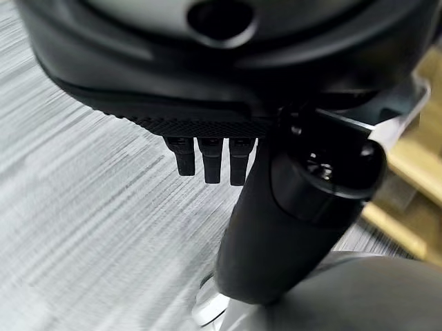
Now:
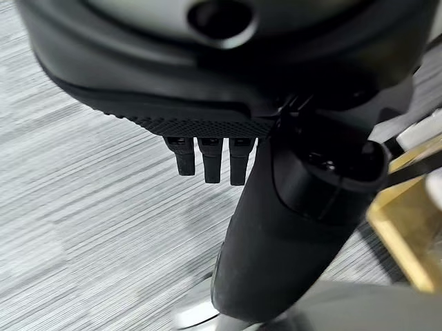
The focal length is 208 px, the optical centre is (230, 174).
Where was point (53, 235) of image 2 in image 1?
[34, 297]
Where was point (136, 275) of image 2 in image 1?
[130, 305]
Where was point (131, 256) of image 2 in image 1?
[120, 290]
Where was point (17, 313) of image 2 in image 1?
out of view
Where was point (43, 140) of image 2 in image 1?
out of view
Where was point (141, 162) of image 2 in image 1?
[102, 197]
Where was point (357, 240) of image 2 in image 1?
hidden
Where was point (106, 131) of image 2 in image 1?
[57, 179]
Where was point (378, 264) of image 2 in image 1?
hidden
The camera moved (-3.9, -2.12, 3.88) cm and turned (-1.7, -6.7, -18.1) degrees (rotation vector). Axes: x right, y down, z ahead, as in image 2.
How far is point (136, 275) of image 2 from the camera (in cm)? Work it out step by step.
In image 1: (130, 305)
Lens distortion: small
Corrected for the turn = (130, 305) rotated by (1.7, 6.7, 18.1) degrees = (128, 259)
Parallax in y = 259 - 275 = -16 px
Pixels from centre = 259 - 174 = 85 px
Depth = (focal length · move down - pixels from centre · move ahead) / parallax = (208 · (-2.12) - 85 · 3.88) / (-16) = (-440.96 - 329.8) / (-16) = -770.76 / (-16) = 48.2 cm
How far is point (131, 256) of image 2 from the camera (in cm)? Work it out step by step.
In image 1: (120, 290)
Lens distortion: small
Corrected for the turn = (120, 290) rotated by (1.7, 6.7, 18.1) degrees = (124, 242)
Parallax in y = 242 - 256 = -14 px
Pixels from centre = 242 - 174 = 68 px
Depth = (focal length · move down - pixels from centre · move ahead) / parallax = (208 · (-2.12) - 68 · 3.88) / (-14) = (-440.96 - 263.84) / (-14) = -704.8 / (-14) = 50.3 cm
